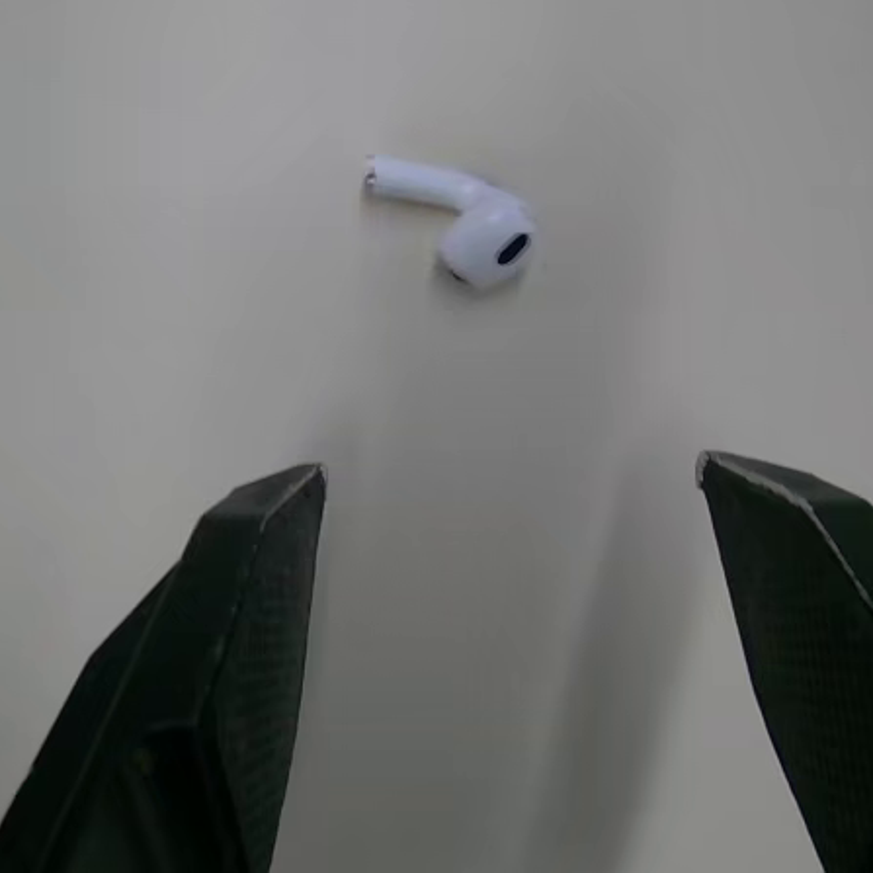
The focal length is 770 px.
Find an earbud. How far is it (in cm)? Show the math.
Pixel: (465, 217)
Edge pixels: (406, 160), (520, 271)
Apparent size = sqrt((520 - 406)**2 + (271 - 160)**2) = 159 px
Physical size ~ 2.6 cm
Depth = focal length * physical size / apparent size = 770 * 2.6 / 159 = 12.6 cm
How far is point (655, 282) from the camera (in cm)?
13.1
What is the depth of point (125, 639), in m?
0.067
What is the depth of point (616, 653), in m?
0.128
